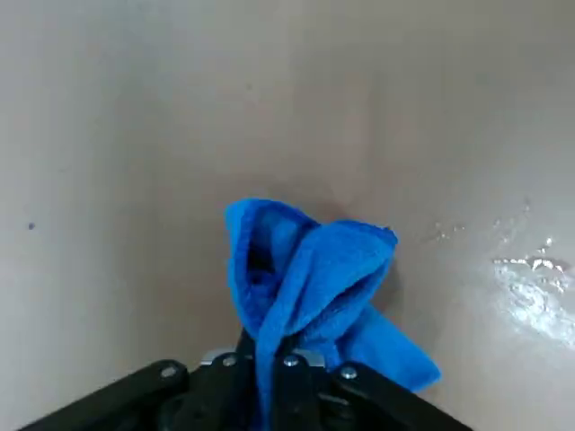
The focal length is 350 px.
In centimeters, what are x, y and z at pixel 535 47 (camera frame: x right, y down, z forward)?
(13.6, -9.6, 19.1)

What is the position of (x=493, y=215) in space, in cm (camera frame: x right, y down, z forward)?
(11.9, -0.3, 20.1)

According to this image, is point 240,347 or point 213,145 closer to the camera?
point 240,347

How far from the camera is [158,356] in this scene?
20.1 cm

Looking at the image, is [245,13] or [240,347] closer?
[240,347]

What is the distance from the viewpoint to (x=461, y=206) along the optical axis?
0.200 m

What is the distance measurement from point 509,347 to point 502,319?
0.019 m

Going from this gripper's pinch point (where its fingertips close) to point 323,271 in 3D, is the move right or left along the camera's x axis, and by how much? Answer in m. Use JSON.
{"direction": "right", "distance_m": 0.021}

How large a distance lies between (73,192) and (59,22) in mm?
87

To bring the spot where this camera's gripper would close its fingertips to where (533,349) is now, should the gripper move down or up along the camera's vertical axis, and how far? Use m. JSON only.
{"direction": "down", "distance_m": 0.029}

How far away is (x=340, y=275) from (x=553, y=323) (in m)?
0.170

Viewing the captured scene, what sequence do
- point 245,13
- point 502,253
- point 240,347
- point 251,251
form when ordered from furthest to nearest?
1. point 502,253
2. point 245,13
3. point 251,251
4. point 240,347

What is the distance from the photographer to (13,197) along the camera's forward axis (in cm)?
18.6

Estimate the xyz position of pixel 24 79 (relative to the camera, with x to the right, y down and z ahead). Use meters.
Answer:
(-0.137, -0.073, 0.179)

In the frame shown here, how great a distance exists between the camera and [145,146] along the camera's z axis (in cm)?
18.7

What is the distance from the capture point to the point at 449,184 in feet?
0.648

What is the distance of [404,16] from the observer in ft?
0.607

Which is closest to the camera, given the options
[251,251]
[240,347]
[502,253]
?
[240,347]

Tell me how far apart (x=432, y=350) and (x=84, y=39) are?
0.260 meters

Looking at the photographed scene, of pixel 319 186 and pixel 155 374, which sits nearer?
pixel 155 374

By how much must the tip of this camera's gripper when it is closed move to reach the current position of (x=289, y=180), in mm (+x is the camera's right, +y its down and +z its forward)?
(9, -73, 37)

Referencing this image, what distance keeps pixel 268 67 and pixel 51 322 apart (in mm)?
186

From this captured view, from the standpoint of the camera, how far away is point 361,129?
19.1 cm

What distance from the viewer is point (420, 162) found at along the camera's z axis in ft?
0.640

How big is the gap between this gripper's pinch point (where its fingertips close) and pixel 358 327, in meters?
0.040

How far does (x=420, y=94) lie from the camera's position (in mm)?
191

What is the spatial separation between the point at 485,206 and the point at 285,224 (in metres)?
0.127
